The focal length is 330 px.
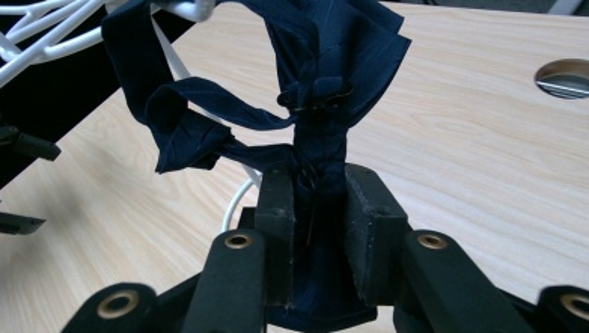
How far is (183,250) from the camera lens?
0.293 meters

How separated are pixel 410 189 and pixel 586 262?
111 millimetres

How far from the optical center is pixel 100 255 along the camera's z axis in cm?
32.3

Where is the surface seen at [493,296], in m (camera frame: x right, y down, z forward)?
(0.034, 0.022, 0.056)

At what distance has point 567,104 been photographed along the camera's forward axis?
0.261m

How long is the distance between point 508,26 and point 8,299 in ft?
1.904

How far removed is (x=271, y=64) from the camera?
0.421 meters

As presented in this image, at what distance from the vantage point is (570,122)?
25.2 cm

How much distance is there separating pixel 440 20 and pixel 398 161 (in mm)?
198

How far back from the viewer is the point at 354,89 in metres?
0.093

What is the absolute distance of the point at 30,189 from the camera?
43.8 cm

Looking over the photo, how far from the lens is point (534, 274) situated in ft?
0.658

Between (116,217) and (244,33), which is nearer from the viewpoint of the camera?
(116,217)

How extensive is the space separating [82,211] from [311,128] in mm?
382

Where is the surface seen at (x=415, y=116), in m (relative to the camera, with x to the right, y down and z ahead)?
(0.110, -0.045, 0.301)

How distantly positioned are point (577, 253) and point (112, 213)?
1.325ft

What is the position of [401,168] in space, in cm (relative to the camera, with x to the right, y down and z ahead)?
(8.9, 0.1, 27.4)

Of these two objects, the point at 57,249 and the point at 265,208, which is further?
the point at 57,249

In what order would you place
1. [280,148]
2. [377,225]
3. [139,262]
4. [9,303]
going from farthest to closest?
1. [9,303]
2. [139,262]
3. [280,148]
4. [377,225]

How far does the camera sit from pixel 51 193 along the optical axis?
41.5 cm

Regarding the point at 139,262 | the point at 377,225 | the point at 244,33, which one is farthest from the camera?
the point at 244,33

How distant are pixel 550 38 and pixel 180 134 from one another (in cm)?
35.3

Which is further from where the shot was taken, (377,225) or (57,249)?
(57,249)
